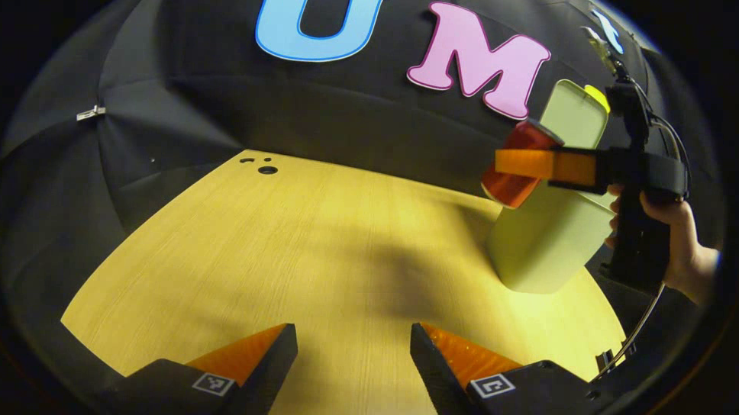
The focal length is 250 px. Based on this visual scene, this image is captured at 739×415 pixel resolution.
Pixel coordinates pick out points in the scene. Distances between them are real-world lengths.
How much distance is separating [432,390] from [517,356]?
30.4 centimetres

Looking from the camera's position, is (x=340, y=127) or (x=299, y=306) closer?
(x=299, y=306)

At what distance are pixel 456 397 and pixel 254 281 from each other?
1.015 feet

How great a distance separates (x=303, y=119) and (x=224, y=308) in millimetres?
545

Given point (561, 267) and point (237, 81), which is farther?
point (237, 81)

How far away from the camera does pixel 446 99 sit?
551mm

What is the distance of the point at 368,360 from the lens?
235mm

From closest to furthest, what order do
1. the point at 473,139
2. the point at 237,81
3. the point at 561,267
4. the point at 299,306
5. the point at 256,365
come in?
the point at 256,365, the point at 299,306, the point at 561,267, the point at 237,81, the point at 473,139

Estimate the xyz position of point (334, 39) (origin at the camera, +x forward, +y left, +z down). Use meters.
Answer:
(0.445, 0.074, -0.455)

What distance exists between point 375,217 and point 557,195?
367 millimetres

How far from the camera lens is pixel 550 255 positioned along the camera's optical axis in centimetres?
33.8

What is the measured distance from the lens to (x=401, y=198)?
0.639 metres

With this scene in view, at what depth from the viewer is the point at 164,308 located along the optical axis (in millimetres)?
206

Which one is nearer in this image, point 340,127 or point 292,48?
point 292,48

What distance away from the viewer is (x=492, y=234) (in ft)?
1.673

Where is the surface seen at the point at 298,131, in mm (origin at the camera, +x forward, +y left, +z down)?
(626, 193, -240)

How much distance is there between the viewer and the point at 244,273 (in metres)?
0.307

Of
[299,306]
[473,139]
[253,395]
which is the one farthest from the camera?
[473,139]

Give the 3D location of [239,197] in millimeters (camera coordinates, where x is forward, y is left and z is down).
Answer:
(475, 279, -29)

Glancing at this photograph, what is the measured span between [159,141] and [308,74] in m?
0.467

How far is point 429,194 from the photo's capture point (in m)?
0.703

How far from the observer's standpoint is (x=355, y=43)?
0.458 m

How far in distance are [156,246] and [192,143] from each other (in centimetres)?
42.0
